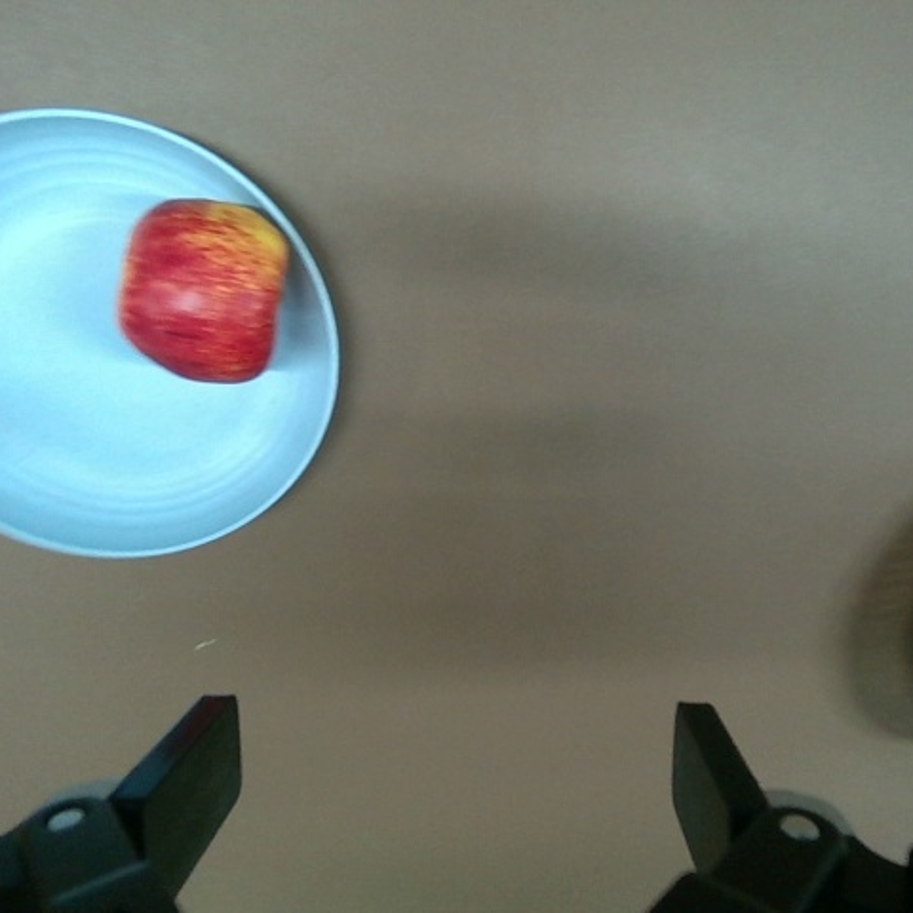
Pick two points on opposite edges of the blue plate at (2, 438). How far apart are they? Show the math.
Actual span ≈ 19.9 cm
Edges: (115, 116), (115, 556)
Span in pixels = 556 − 116 = 440 px
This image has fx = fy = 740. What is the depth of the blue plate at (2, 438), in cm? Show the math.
Distance = focal length × actual span / span in pixels = 740 × 19.9 / 440 = 33.5 cm
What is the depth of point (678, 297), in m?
0.406
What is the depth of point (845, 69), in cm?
38.2
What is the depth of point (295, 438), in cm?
36.5
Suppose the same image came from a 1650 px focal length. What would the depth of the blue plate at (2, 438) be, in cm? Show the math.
Distance = focal length × actual span / span in pixels = 1650 × 19.9 / 440 = 74.6 cm
